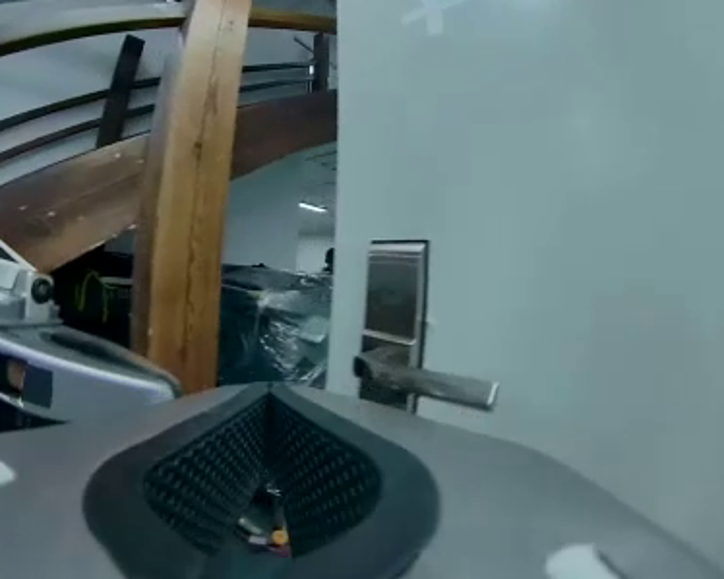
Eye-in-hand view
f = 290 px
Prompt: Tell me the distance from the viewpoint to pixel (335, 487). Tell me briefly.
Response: Pixel (335, 487) lies at roughly 0.078 m from the camera.

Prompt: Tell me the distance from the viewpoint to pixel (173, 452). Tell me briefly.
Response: Pixel (173, 452) lies at roughly 0.058 m from the camera.

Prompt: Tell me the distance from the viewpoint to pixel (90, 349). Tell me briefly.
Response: Pixel (90, 349) lies at roughly 0.109 m from the camera.

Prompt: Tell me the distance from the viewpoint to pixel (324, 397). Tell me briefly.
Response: Pixel (324, 397) lies at roughly 0.104 m from the camera.

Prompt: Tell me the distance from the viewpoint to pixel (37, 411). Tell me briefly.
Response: Pixel (37, 411) lies at roughly 0.077 m from the camera.

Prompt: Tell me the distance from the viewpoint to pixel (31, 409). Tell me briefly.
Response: Pixel (31, 409) lies at roughly 0.076 m from the camera.

